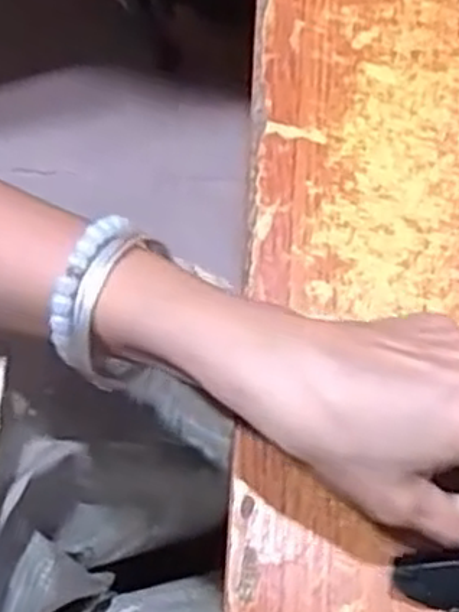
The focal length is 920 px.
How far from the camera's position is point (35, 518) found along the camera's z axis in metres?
0.46

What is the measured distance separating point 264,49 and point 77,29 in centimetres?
75.7

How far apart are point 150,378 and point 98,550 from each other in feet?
0.35

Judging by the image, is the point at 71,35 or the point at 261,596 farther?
the point at 71,35

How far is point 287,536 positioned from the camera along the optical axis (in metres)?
0.36

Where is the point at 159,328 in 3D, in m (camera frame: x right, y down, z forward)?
(-0.024, 0.008, 0.319)

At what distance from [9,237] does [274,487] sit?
140 mm

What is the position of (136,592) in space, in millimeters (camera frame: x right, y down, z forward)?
(-62, 187, 582)

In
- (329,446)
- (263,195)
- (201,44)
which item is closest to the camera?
(329,446)

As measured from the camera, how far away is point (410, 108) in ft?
1.38

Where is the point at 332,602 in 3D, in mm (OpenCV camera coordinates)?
(41, 117, 347)

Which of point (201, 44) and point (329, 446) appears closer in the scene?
point (329, 446)

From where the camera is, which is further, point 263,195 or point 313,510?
point 263,195

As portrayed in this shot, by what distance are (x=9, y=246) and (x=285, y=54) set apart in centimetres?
16.3

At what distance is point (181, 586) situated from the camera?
58.8cm

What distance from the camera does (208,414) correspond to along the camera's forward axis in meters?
0.56

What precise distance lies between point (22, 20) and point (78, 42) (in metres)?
0.07

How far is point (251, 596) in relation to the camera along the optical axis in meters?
0.35

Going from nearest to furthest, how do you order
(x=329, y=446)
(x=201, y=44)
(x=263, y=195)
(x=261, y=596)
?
(x=329, y=446) < (x=261, y=596) < (x=263, y=195) < (x=201, y=44)

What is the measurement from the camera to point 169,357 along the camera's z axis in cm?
32.0

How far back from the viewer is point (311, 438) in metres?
0.30

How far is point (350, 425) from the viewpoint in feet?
0.97

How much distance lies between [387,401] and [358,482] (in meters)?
0.03
